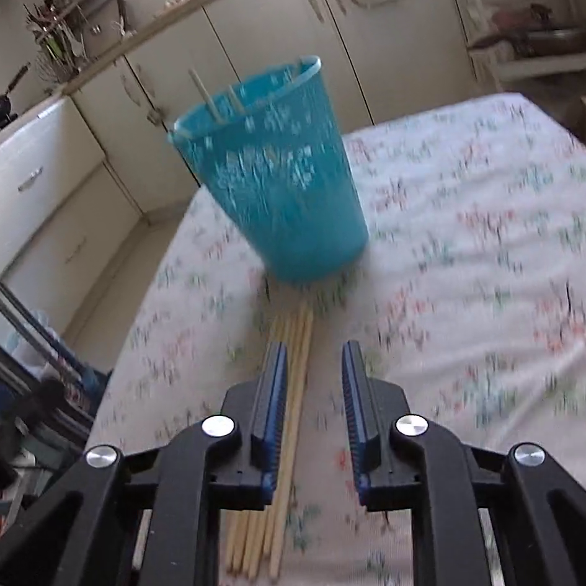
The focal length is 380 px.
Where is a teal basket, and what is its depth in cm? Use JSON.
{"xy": [272, 163], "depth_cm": 24.6}
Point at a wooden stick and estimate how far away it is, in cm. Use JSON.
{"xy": [307, 337], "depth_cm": 27.8}
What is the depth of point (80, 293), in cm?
126.6
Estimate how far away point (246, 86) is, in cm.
32.3
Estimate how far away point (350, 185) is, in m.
0.302
